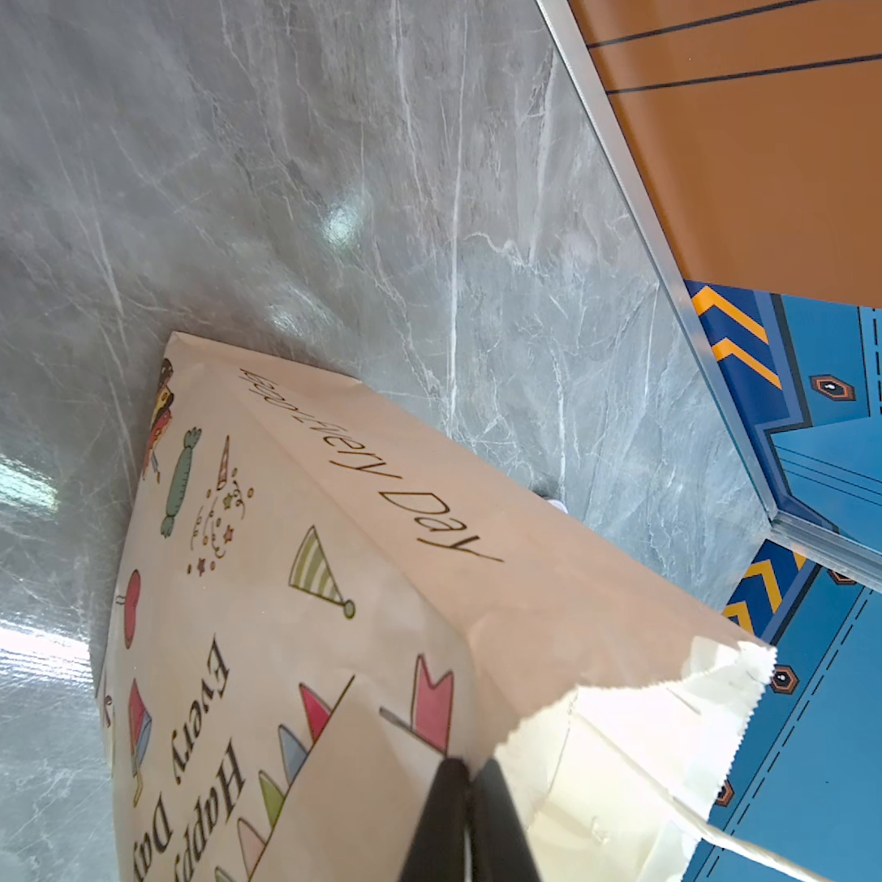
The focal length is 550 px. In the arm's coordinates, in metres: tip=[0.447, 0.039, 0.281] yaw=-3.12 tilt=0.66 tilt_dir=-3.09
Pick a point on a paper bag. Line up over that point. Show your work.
Paper bag: pixel (367, 613)
Where the gripper would land: (174, 415)
Offset right in the image ~ -0.001 m
Offset up in the image ~ 0.014 m (measured in the arm's xy plane; from this camera angle, the point appears below the landing spot)
Image right, in the arm's axes = (cos(yaw), sin(yaw)) = (cos(-3.12), sin(-3.12)) = (-1.000, -0.022)
Image up, in the arm's axes = (-sin(yaw), cos(yaw)) = (0.022, -1.000)
Move = offset right * image right + offset up * image up = -0.001 * (-1.000, -0.022) + 0.014 * (0.022, -1.000) = (0.001, -0.014) m
Goal = tip + move = (0.447, 0.039) + (0.001, -0.014) = (0.448, 0.025) m
Distance to move = sqrt(0.001**2 + (-0.014)**2) = 0.014 m
Lined up to begin with (within 0.02 m)? 0.014 < 0.02, so yes
